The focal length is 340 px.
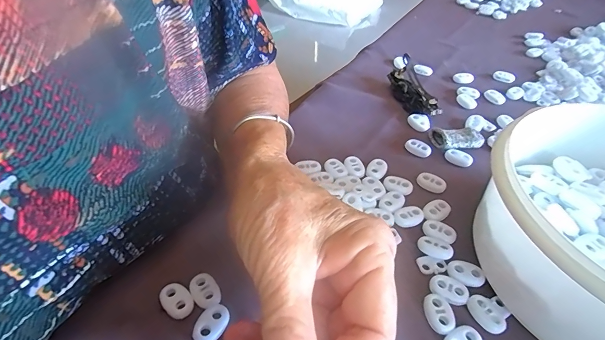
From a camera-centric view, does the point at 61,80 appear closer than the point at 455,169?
Yes

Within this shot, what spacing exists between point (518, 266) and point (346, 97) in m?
0.232

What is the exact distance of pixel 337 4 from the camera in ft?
6.103

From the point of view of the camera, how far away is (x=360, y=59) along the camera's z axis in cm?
43.2

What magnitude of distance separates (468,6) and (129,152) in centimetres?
59.9

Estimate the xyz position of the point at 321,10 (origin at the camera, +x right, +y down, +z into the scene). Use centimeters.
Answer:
(9.0, -77.9, 168.3)

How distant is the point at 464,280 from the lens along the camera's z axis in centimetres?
21.2

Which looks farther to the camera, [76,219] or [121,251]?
[121,251]

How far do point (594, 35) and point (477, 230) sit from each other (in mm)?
438

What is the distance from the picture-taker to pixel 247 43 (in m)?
0.271

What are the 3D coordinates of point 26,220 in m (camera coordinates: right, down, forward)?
(-0.116, 0.021, 0.145)

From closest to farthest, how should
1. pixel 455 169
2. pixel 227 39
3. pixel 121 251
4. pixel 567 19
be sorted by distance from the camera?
pixel 121 251, pixel 227 39, pixel 455 169, pixel 567 19

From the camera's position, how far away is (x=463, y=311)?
203mm

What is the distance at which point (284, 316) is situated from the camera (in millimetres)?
131

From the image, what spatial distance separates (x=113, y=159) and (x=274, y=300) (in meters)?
0.108

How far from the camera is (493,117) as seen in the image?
0.343 m

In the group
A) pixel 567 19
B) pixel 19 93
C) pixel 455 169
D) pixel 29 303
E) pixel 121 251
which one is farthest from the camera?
pixel 567 19

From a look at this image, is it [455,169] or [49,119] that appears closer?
[49,119]

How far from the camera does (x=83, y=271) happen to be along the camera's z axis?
180 millimetres

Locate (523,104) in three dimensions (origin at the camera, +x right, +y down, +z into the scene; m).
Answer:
(0.233, -0.069, 0.362)

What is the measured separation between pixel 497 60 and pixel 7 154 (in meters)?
0.492

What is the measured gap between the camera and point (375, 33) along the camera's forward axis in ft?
6.219
